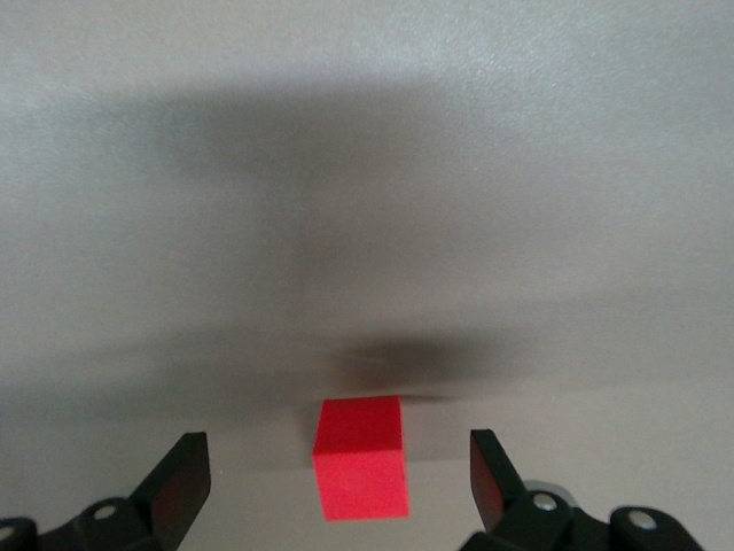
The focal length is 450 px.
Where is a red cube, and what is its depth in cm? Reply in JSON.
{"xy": [358, 456], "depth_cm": 16.8}
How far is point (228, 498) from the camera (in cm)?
22.1
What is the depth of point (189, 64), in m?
0.15
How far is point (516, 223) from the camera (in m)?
0.17
